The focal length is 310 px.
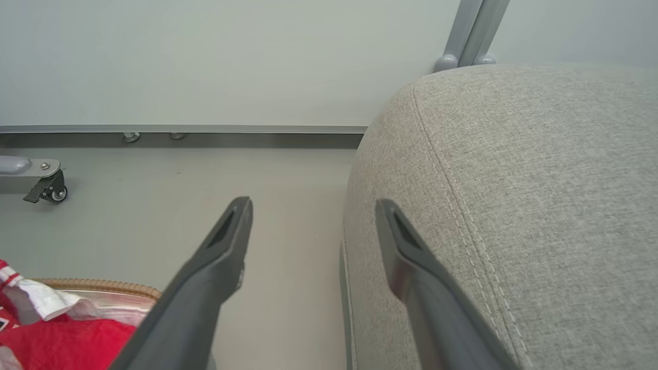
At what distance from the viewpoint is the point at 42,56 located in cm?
48.8

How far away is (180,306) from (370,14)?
54.0 centimetres

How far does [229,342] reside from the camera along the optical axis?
0.428m

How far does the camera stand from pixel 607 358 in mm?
131

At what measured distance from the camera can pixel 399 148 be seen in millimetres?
270

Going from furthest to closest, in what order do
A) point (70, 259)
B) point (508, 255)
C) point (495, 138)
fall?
point (70, 259) → point (495, 138) → point (508, 255)

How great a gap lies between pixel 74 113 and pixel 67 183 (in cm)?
14.8

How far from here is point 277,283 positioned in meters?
0.493

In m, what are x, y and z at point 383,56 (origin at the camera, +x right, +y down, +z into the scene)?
(0.096, -0.230, 0.555)

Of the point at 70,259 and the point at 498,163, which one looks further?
the point at 70,259

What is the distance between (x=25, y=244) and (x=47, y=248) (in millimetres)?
47

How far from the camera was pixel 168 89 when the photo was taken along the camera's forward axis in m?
0.561

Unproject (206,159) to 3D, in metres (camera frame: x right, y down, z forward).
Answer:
(-0.275, -0.058, 0.671)

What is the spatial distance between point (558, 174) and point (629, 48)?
0.602m

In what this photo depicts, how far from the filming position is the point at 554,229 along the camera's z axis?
6.81 inches

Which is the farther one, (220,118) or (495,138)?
(220,118)

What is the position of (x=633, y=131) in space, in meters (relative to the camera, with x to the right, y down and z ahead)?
(0.207, -0.037, 0.217)

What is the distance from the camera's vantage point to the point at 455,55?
1.848 feet

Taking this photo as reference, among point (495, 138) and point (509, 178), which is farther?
point (495, 138)

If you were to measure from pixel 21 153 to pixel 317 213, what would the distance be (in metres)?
0.706

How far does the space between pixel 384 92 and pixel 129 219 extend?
0.547 m

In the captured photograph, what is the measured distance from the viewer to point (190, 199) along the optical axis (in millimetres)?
591

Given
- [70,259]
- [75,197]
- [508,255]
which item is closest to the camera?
[508,255]
